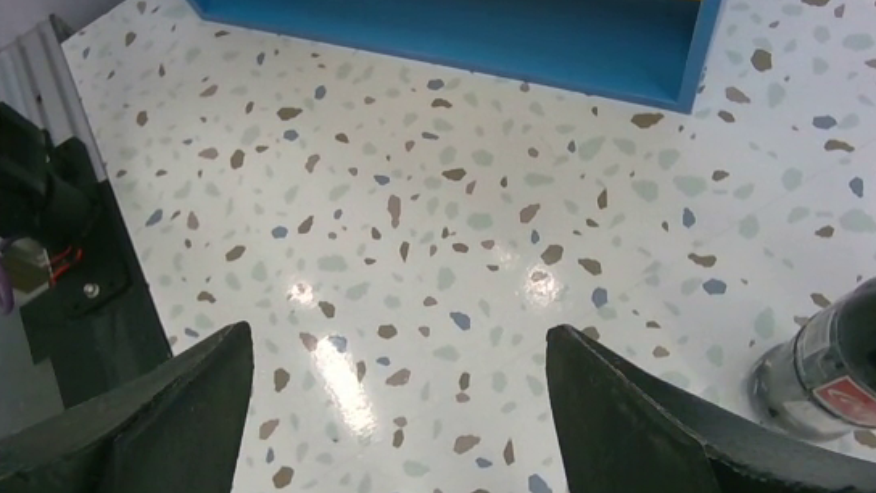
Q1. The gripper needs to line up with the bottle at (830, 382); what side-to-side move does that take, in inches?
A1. 8in right.

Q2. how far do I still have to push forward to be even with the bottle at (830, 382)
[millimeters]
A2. 62mm.

